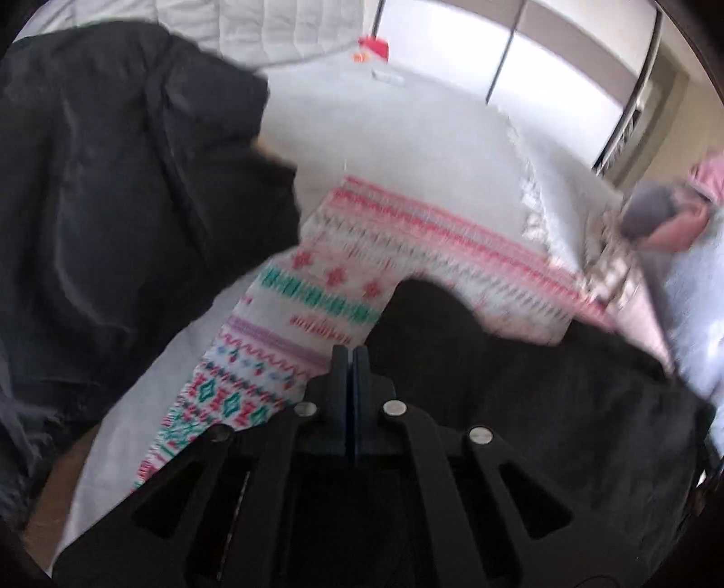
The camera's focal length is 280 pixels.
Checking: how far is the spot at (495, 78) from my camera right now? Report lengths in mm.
1110
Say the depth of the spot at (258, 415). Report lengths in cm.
13.5
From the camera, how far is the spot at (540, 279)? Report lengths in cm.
25.0
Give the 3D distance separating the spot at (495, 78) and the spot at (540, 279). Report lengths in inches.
63.3
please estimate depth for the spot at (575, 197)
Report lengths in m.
0.433
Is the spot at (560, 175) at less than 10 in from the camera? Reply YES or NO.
NO.
